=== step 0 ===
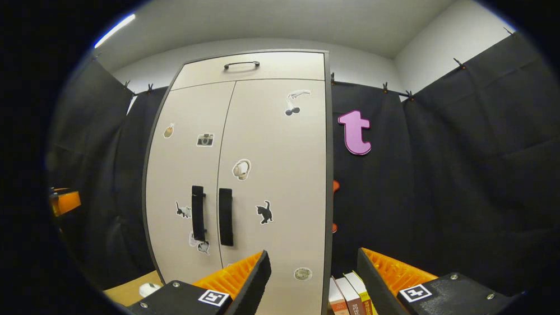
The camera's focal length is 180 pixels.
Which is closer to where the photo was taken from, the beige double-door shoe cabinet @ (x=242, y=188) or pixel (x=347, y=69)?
The beige double-door shoe cabinet @ (x=242, y=188)
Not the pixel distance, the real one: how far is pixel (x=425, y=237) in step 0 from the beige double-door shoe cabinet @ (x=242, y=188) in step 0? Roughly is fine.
107 centimeters
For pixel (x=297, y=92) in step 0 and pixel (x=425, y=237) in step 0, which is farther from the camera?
Pixel (x=425, y=237) in step 0
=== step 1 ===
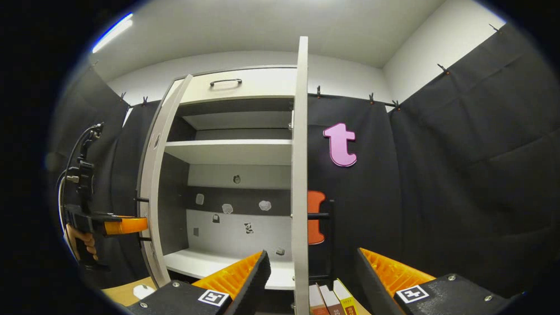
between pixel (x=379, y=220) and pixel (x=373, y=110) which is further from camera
Pixel (x=373, y=110)
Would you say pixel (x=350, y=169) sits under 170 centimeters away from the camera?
Yep
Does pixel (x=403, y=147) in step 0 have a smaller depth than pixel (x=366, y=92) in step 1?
Yep
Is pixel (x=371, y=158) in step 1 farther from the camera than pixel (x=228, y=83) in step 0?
Yep
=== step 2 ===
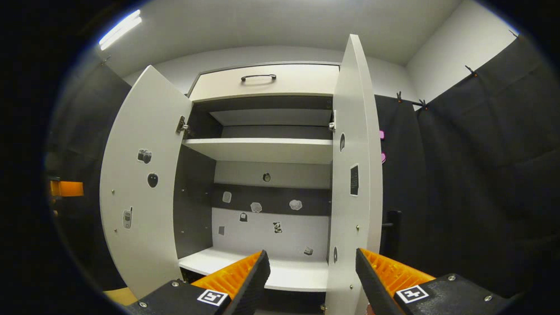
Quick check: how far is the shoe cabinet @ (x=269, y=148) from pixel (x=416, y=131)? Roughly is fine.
105 centimeters
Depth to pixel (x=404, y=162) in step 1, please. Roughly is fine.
99 centimeters
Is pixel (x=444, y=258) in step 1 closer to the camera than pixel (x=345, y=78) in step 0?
Yep
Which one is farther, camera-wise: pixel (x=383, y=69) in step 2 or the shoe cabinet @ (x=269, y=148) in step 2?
Pixel (x=383, y=69) in step 2
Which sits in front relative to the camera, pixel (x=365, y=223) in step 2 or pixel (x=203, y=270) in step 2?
Pixel (x=365, y=223) in step 2
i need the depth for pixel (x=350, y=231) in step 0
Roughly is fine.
86 centimeters
